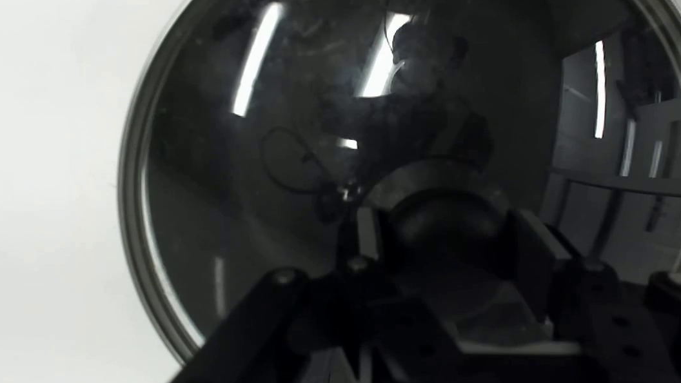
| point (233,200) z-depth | 21.5 cm |
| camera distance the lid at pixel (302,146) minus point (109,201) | -11.3 cm |
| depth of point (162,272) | 21.3 cm |
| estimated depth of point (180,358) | 21.2 cm |
